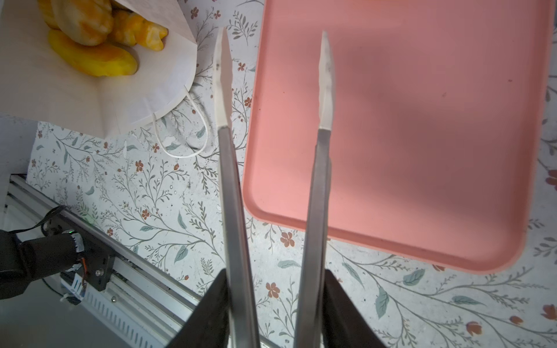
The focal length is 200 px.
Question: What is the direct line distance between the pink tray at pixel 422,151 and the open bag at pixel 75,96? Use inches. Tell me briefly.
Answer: Around 18.3 inches.

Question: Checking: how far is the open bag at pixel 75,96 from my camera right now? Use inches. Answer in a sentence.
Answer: It's roughly 11.4 inches from the lens.

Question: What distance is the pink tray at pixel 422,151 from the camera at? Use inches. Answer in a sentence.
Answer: I'd estimate 7.7 inches.

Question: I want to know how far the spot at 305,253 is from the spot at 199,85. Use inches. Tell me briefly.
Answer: About 11.6 inches, straight-line.

